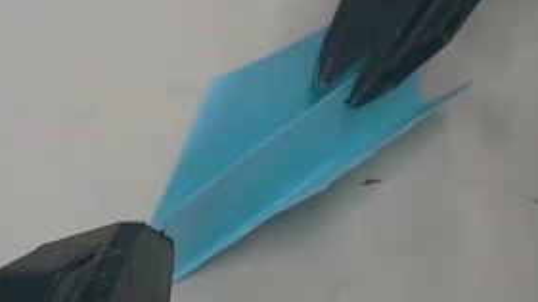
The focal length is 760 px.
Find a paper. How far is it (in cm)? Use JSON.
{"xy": [270, 140], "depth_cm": 23.7}
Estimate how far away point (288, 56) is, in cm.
25.8
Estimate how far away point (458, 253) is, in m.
0.25
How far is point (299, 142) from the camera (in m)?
0.24
